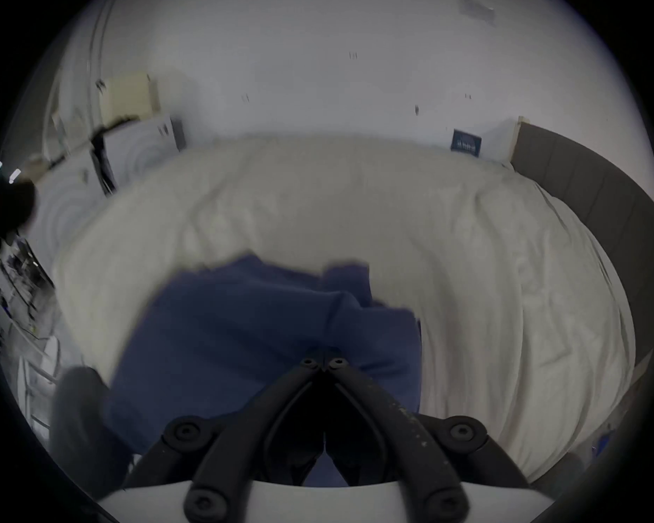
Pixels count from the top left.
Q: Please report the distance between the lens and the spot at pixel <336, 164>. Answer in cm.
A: 36.3 cm
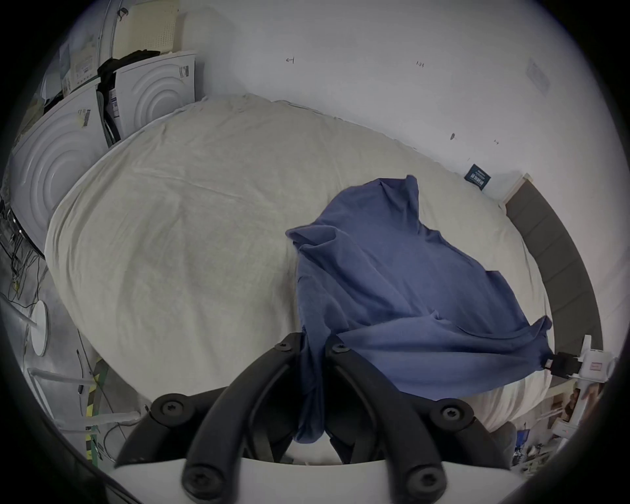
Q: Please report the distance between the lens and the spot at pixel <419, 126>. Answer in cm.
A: 75.8 cm
